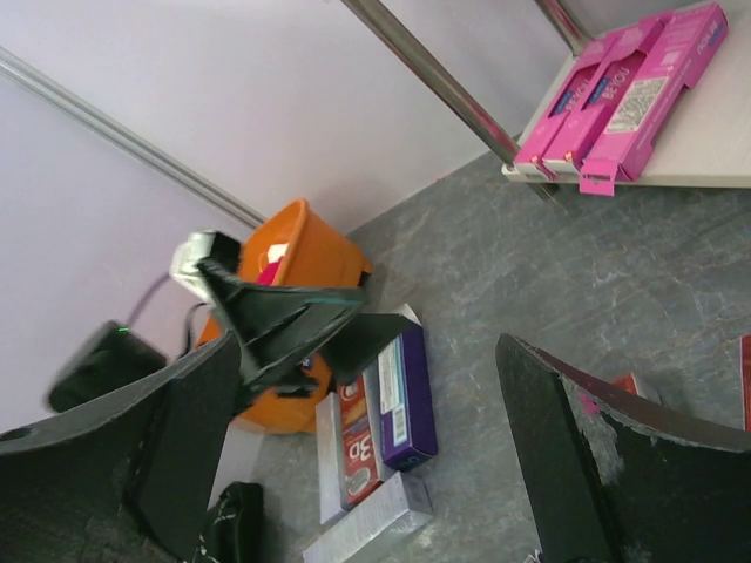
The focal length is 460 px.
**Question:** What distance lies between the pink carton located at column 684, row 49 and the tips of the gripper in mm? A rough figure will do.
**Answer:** 410 mm.

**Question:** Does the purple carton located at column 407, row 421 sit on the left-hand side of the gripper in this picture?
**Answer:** No.

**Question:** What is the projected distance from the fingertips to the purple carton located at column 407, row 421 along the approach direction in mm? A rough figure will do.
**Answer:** 128 mm.

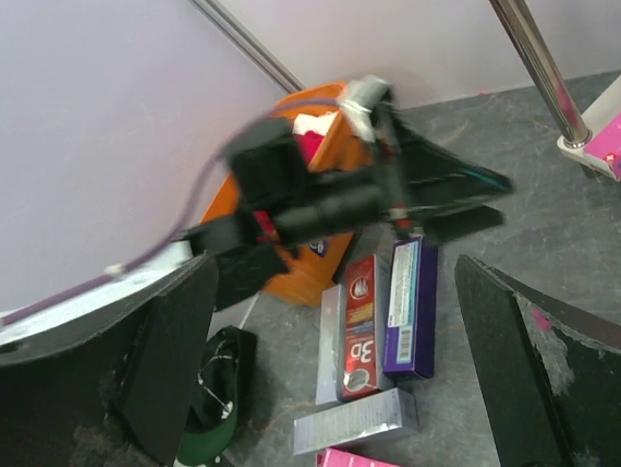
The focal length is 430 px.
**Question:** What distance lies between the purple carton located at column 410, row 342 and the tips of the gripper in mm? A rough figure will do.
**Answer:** 405 mm.

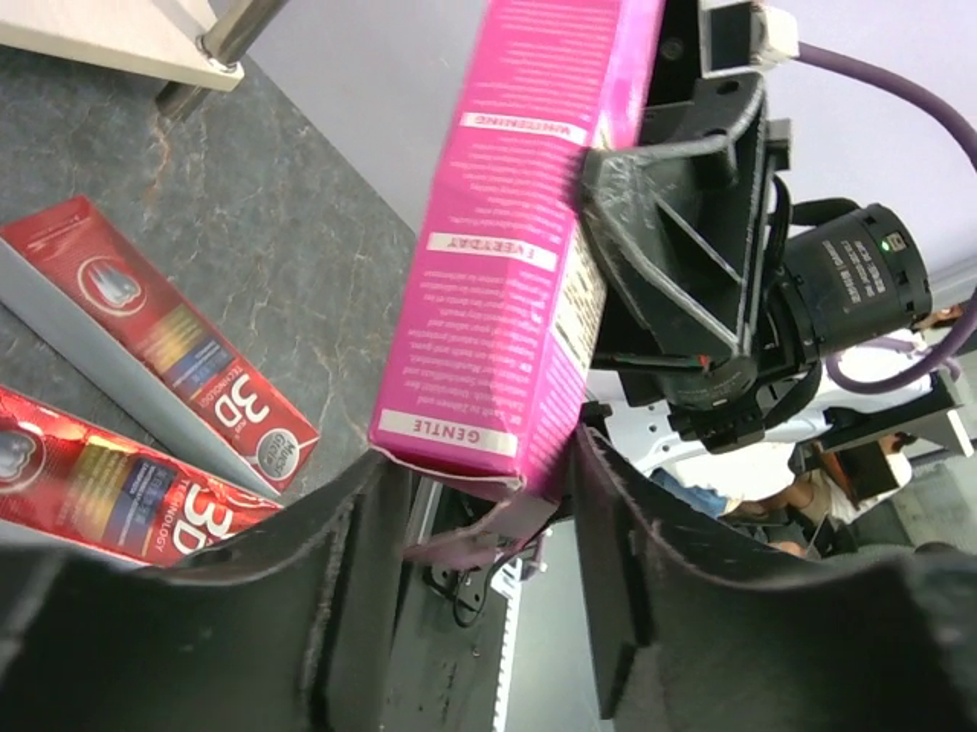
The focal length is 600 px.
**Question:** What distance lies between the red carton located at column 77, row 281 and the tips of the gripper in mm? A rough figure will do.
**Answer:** 273 mm.

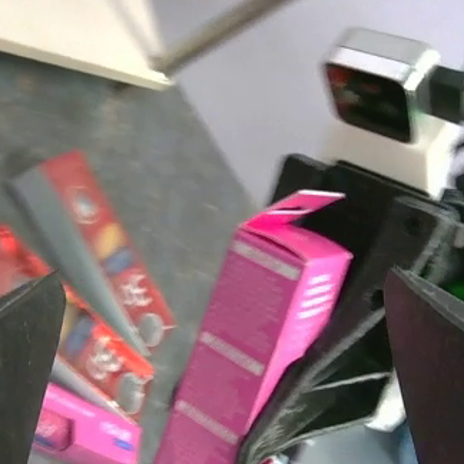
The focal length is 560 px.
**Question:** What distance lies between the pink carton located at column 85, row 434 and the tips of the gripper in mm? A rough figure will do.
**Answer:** 330 mm.

